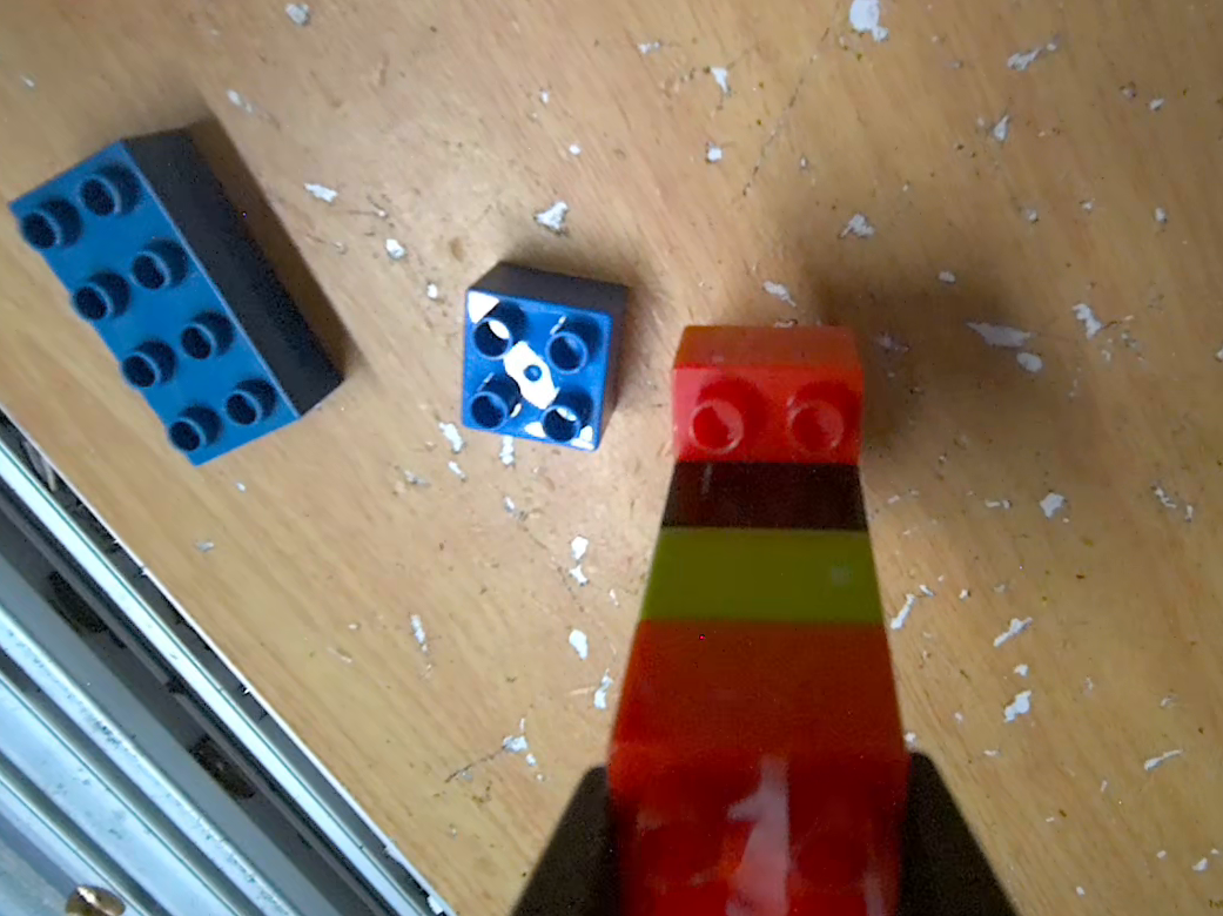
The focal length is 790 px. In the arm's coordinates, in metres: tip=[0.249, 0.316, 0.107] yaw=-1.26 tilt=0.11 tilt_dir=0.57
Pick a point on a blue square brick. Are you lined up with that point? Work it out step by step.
Blue square brick: pixel (539, 362)
Where the gripper would land: (736, 806)
Offset right in the image ≈ -0.044 m
Offset up in the image ≈ 0.020 m
Image right, in the arm's axes = (cos(yaw), sin(yaw)) = (cos(-1.26), sin(-1.26)) = (0.306, -0.952)
Image up, in the arm's axes = (-sin(yaw), cos(yaw)) = (0.952, 0.306)
Move = offset right × image right + offset up × image up = -0.044 × (0.306, -0.952) + 0.020 × (0.952, 0.306) = (0.006, 0.048) m
Goal = tip + move = (0.249, 0.316) + (0.006, 0.048) = (0.255, 0.364) m
Length of the move = √(0.006² + 0.048²) = 0.048 m
Lined up (within 0.02 m)? 0.048 ≥ 0.02, so no
